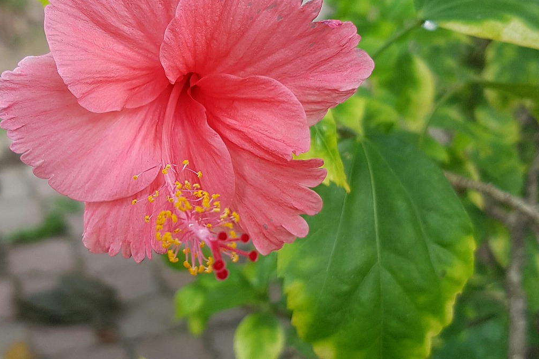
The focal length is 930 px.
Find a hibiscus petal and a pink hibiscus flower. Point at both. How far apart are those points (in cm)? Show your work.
Hibiscus petal: pixel (265, 38), depth ≈ 30.5 cm
Pink hibiscus flower: pixel (178, 97), depth ≈ 32.7 cm
Offset in the image plane ≈ 3.5 cm
Depth offset = 32.7 - 30.5 = 2.2 cm
Total distance = √(offset in the image plane² + depth offset²) = √(3.5² + 2.2²) = 4.1 cm
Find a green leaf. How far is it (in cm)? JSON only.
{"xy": [378, 261], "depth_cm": 35.2}
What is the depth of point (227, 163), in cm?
31.4
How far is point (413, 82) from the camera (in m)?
0.500
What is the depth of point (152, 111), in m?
0.328
